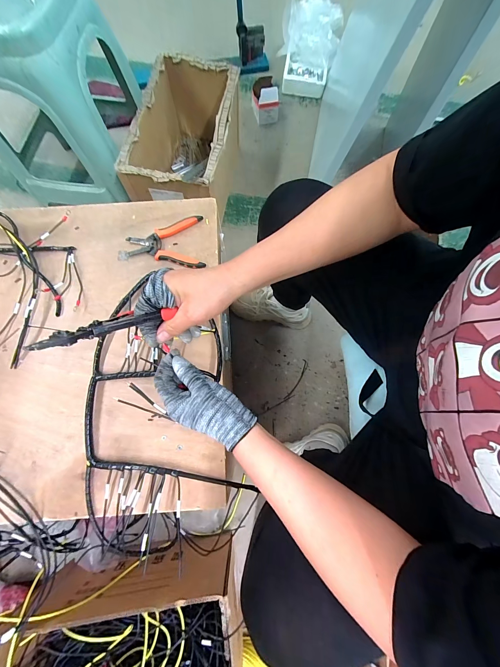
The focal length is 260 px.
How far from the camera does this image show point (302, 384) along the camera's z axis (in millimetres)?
765

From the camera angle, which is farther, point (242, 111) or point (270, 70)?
point (270, 70)

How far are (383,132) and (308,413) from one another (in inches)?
45.66

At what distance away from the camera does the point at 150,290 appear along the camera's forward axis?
286mm

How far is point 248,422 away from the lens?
306 mm

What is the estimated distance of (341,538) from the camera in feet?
0.785

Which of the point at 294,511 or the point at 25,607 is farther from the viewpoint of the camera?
the point at 25,607

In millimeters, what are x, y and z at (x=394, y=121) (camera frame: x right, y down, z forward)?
(580, -852, 1059)

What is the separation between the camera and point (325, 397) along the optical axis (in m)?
0.756

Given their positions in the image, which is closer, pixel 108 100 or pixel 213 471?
pixel 213 471

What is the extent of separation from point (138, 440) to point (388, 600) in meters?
0.386

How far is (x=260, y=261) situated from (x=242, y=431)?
0.644 feet

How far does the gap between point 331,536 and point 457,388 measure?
0.565 feet

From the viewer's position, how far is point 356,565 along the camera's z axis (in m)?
0.225

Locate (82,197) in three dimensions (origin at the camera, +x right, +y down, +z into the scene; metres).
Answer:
(-0.512, -0.413, 0.802)

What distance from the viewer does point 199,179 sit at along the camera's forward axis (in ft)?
2.188

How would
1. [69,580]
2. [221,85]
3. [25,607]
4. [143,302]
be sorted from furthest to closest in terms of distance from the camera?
[221,85] → [69,580] → [25,607] → [143,302]

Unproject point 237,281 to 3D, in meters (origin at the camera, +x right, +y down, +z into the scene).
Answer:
(-0.015, -0.059, 0.301)

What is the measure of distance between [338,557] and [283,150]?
3.956 feet

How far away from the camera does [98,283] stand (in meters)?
0.528

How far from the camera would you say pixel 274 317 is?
0.796 metres

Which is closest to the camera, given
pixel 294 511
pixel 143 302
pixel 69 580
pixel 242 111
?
pixel 294 511

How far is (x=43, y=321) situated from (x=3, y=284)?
13.2 cm
